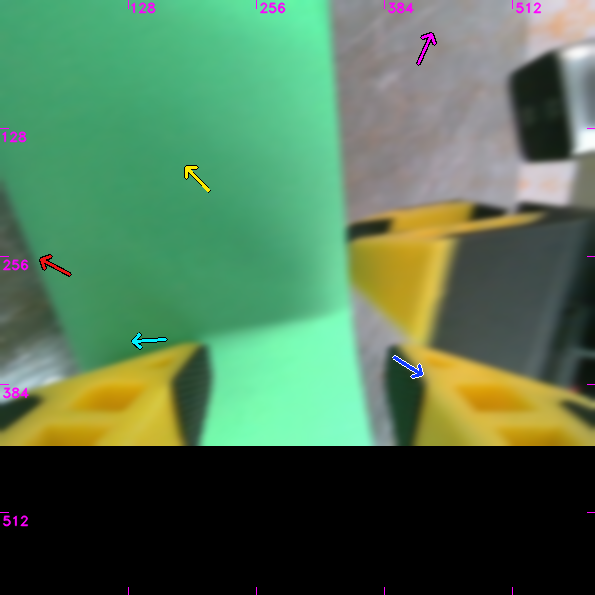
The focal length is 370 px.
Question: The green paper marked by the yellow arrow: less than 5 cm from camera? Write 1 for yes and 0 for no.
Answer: 0

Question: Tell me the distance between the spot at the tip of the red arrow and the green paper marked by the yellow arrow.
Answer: About 3.7 cm.

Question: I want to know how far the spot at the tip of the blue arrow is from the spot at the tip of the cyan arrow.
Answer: About 6.6 cm.

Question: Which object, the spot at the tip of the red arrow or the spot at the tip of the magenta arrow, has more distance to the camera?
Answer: The spot at the tip of the magenta arrow.

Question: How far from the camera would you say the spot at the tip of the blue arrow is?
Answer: About 7.2 cm.

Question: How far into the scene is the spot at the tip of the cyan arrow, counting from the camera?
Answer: About 8.8 cm.

